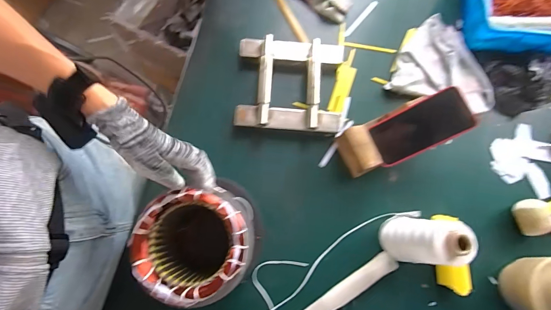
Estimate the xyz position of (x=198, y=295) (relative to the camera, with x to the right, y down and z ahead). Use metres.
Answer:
(-0.090, 0.164, 0.366)

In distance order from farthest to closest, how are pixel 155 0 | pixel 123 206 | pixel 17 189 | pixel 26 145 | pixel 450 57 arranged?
1. pixel 155 0
2. pixel 450 57
3. pixel 123 206
4. pixel 26 145
5. pixel 17 189

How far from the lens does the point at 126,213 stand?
0.539 m

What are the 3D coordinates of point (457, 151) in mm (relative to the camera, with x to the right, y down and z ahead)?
(356, -7, 622)

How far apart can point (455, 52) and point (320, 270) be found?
1.688ft

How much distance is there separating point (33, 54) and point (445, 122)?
1.881 ft

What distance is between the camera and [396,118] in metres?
0.569

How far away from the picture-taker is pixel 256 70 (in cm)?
63.6

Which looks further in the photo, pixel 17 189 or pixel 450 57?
pixel 450 57

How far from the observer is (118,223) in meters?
0.507

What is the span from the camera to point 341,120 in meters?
0.604

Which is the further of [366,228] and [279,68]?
[279,68]

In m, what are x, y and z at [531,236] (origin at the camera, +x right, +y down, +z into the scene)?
(0.459, 0.146, 0.570)

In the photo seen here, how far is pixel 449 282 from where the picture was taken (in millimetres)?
531

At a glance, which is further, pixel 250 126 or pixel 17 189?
pixel 250 126

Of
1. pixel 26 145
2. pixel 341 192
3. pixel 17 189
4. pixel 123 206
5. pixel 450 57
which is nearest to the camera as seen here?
pixel 17 189

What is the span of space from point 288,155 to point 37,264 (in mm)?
413

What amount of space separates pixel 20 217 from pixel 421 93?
2.131ft

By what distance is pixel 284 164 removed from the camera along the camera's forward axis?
0.597 meters

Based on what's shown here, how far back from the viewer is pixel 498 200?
601 millimetres

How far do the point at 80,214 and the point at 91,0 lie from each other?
1.353 metres

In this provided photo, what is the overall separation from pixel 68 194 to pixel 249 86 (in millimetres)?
362

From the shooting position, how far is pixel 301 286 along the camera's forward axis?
53.5 centimetres
